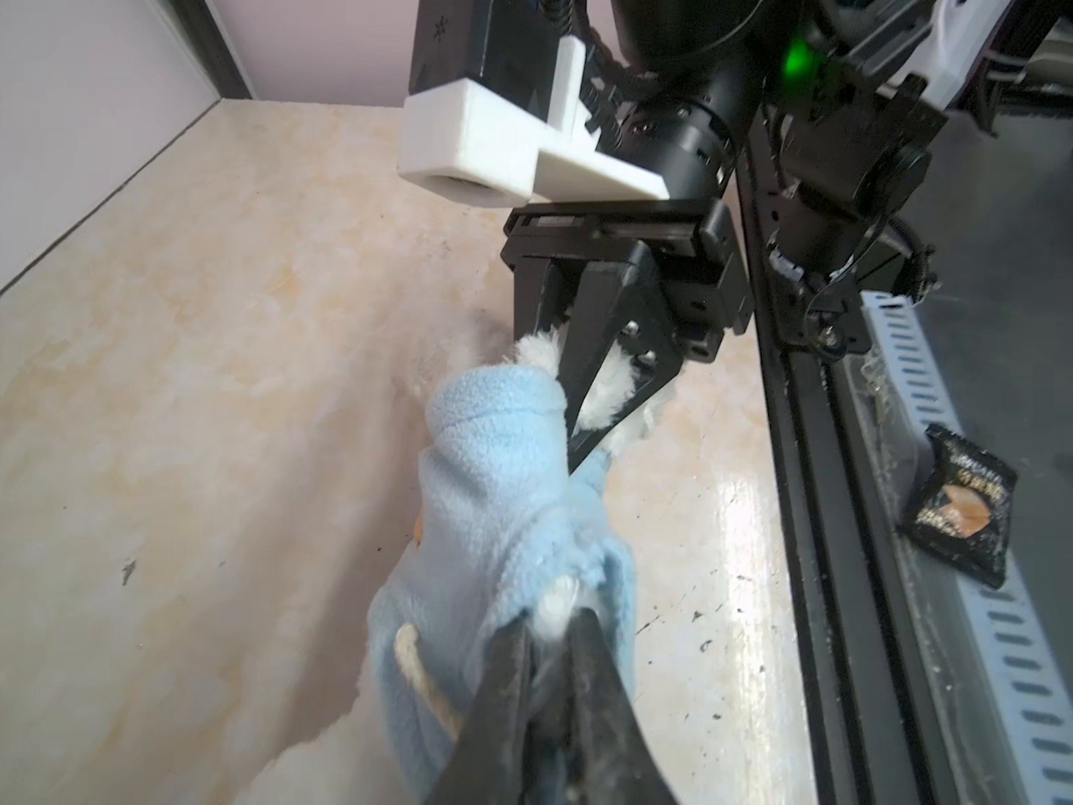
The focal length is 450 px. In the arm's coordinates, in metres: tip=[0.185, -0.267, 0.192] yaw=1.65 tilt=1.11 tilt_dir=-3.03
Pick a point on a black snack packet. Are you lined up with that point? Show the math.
Black snack packet: at (957, 512)
Spot straight below the gripper: (542, 643)
Offset right in the picture ≈ 0.234 m
Offset up in the picture ≈ 0.083 m
Picture right, in the arm's axes = (cos(yaw), sin(yaw)) = (cos(1.65), sin(1.65)) = (-0.079, 0.997)
Picture up, in the arm's axes = (-sin(yaw), cos(yaw)) = (-0.997, -0.079)
Move = offset right · picture right + offset up · picture up = 0.234 · (-0.079, 0.997) + 0.083 · (-0.997, -0.079) = (-0.101, 0.227) m
New position = tip + move = (0.185, -0.267) + (-0.101, 0.227) = (0.084, -0.040) m
Length of the move = √((-0.101)² + 0.227²) = 0.248 m
Lined up (within 0.02 m)? 0.248 ≥ 0.02, so no
